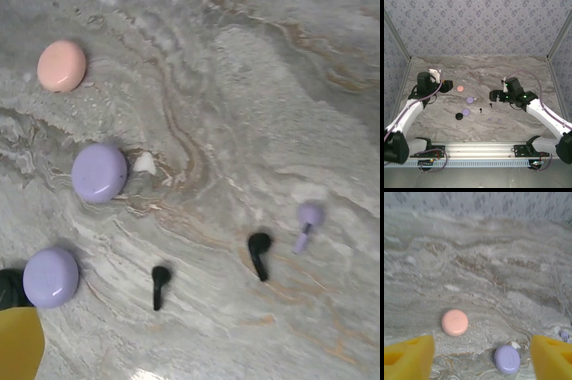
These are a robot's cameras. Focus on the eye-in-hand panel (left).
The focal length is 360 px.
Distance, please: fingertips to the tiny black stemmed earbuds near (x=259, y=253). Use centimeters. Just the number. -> 15.3
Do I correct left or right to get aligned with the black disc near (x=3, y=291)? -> left
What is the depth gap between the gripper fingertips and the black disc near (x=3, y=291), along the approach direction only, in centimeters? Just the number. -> 16.8
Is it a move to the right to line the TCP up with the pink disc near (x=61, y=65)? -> no
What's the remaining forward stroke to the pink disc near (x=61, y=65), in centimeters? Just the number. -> 27.3
